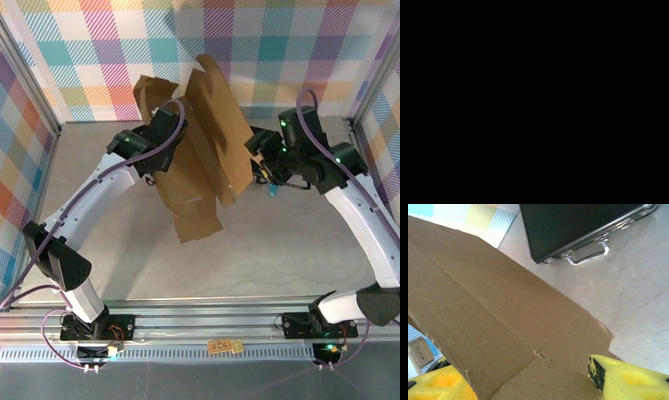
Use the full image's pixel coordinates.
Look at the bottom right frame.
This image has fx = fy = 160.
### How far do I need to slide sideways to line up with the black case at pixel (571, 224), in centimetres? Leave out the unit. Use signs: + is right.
7.4

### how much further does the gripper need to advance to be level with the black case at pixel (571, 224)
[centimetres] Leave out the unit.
32.7

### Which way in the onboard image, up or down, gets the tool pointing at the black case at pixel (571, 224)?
up

